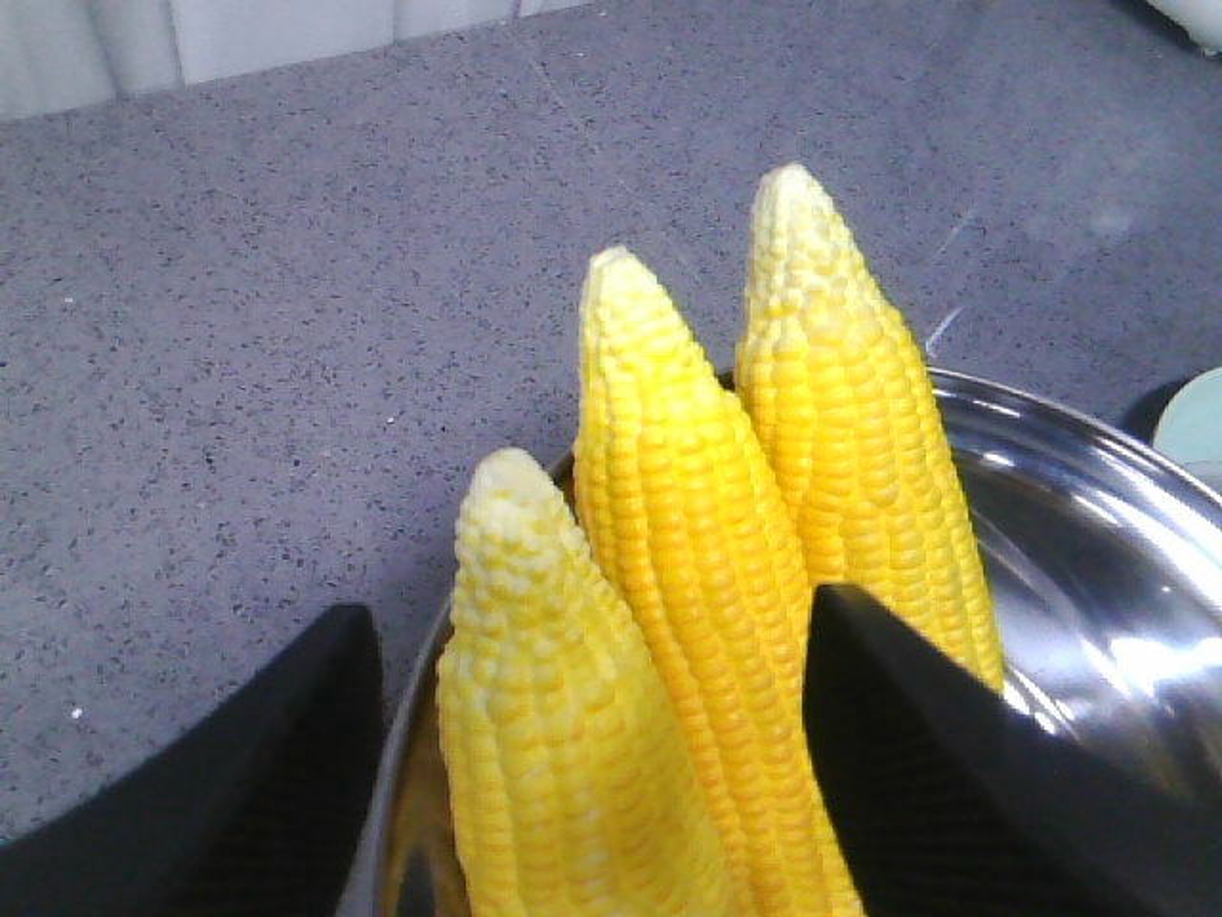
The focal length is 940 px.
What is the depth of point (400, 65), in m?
0.478
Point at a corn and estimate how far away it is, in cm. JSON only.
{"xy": [583, 816], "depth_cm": 15.1}
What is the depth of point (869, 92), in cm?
54.4
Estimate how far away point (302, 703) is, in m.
0.090
